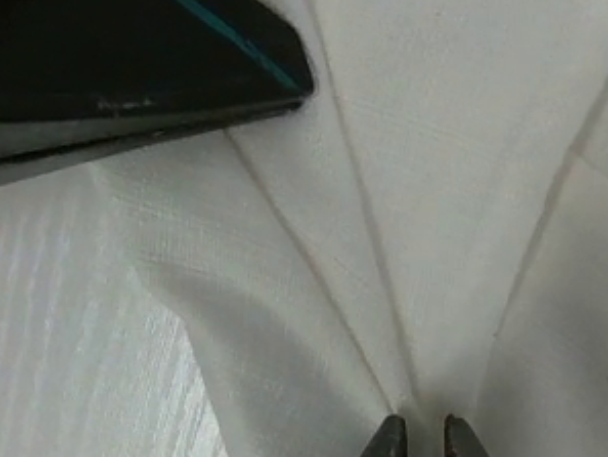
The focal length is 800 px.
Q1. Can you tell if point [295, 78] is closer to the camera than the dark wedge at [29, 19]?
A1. no

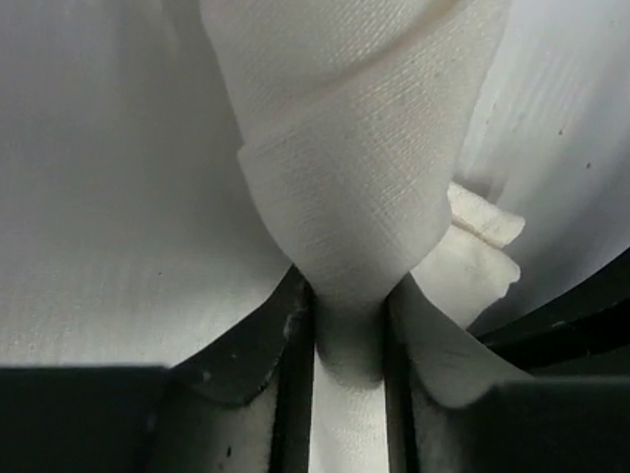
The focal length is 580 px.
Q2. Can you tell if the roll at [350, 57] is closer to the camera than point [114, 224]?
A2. yes

